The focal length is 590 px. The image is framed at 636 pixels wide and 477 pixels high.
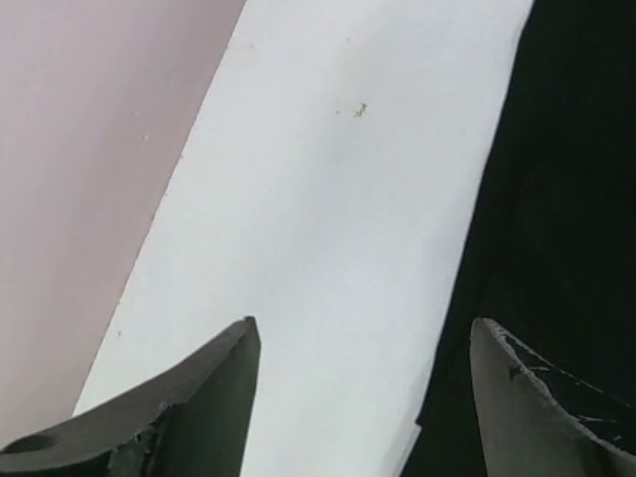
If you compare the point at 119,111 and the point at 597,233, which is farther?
the point at 119,111

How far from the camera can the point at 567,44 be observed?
0.818 feet

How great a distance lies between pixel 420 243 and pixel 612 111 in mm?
103

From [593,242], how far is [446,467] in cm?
12.1

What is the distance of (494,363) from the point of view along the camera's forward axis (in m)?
0.121

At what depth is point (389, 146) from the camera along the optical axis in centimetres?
29.6

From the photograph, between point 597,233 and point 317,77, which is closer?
point 597,233

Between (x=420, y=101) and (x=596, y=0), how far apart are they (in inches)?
3.49

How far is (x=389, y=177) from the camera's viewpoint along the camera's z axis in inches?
11.60

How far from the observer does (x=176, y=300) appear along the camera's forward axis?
0.367 m

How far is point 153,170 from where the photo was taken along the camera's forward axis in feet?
1.388

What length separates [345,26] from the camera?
318 mm

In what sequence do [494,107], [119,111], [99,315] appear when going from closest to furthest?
[494,107] < [119,111] < [99,315]

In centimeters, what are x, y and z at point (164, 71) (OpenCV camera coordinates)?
(-9.8, -10.7, 38.9)

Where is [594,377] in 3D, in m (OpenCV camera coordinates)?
(0.115, 0.057, 0.231)

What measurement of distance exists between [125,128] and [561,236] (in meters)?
0.279

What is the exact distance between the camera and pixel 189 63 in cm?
40.0

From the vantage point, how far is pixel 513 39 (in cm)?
26.7

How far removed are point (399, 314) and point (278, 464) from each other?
0.111 meters

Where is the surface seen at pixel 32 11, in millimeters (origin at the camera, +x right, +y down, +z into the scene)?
(-145, -116, 317)

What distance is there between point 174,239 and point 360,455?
174 mm

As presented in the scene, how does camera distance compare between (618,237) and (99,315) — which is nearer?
(618,237)

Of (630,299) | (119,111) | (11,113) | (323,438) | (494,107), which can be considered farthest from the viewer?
(119,111)
